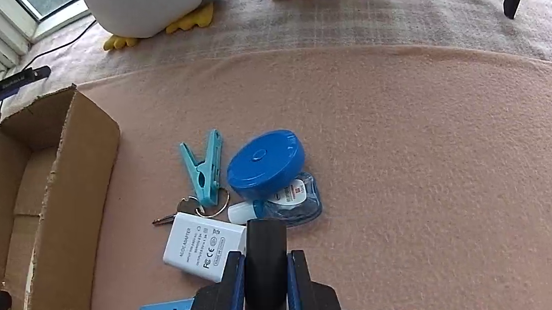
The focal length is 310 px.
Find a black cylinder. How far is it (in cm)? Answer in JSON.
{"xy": [265, 283], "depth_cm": 11.3}
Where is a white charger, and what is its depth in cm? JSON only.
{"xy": [200, 243], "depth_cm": 17.0}
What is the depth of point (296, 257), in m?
0.11
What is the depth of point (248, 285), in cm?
11.4
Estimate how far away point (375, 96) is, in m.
0.20
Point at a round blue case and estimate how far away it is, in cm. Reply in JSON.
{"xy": [266, 165], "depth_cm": 17.4}
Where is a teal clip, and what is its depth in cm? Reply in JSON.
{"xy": [204, 165], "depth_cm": 20.1}
